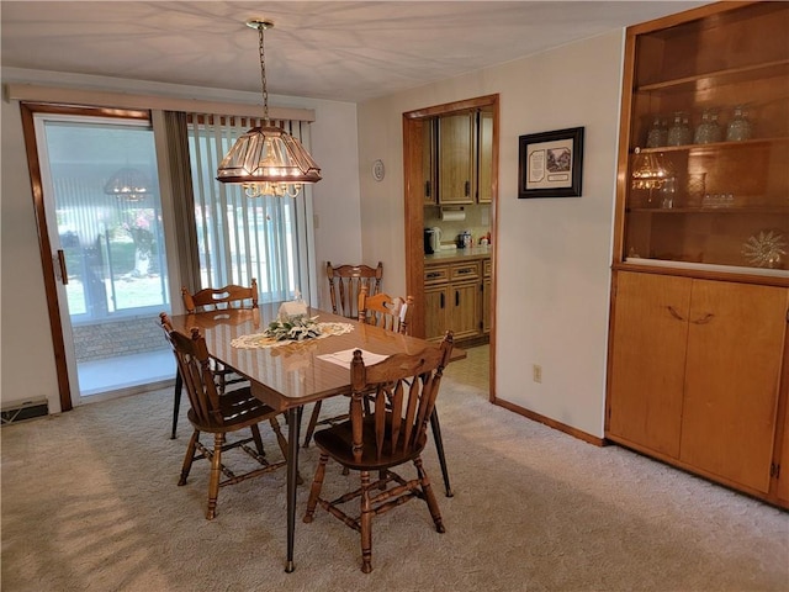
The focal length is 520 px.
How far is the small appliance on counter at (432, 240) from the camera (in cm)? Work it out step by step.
Edges: (432, 226), (432, 254)
Actual span ≈ 28.0 cm
Span in pixels = 254 - 226 = 28 px
Distance from the camera = focal length · actual span / span in pixels = 520 · 28.0 / 28 = 520.0 cm
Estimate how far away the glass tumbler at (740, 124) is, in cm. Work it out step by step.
Edges: (739, 106), (739, 141)
Actual span ≈ 16.8 cm
Span in pixels = 141 - 106 = 35 px
Distance from the camera = focal length · actual span / span in pixels = 520 · 16.8 / 35 = 249.6 cm
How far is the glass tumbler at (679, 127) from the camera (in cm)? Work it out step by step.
Edges: (679, 111), (679, 146)
Actual span ≈ 17.6 cm
Span in pixels = 146 - 111 = 35 px
Distance from the camera = focal length · actual span / span in pixels = 520 · 17.6 / 35 = 261.5 cm
